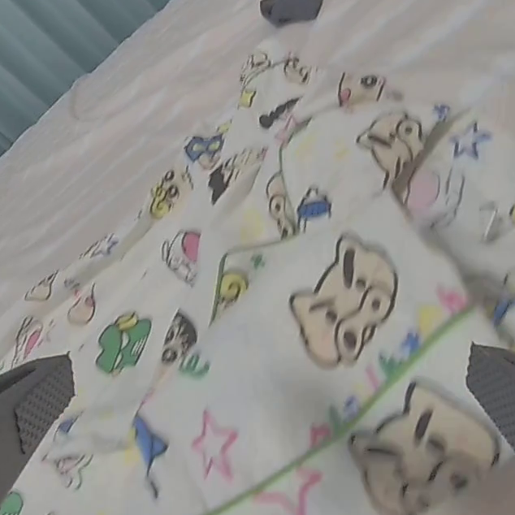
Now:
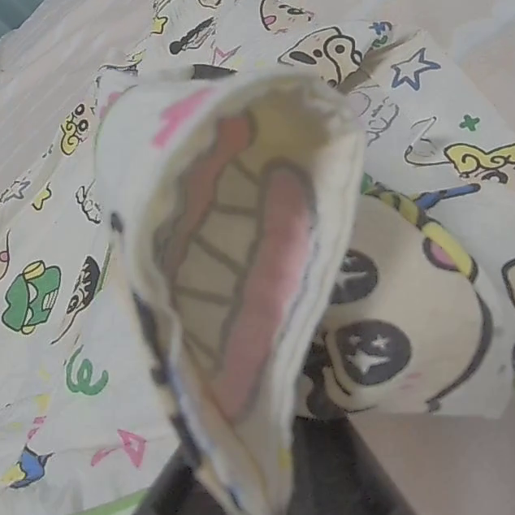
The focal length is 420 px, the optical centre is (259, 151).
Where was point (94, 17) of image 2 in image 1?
[173, 77]
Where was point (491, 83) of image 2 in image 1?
out of view
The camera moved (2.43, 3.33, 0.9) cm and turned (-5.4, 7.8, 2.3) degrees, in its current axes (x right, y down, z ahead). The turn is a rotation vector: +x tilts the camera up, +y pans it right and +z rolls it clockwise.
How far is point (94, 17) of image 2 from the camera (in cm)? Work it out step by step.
Same point in image 1: (173, 77)
Lens distortion: too large to triangulate
Estimated depth ≈ 56.2 cm
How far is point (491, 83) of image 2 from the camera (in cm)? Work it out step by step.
Same point in image 1: out of view, so can't triangulate
Estimated depth ≈ 16.2 cm
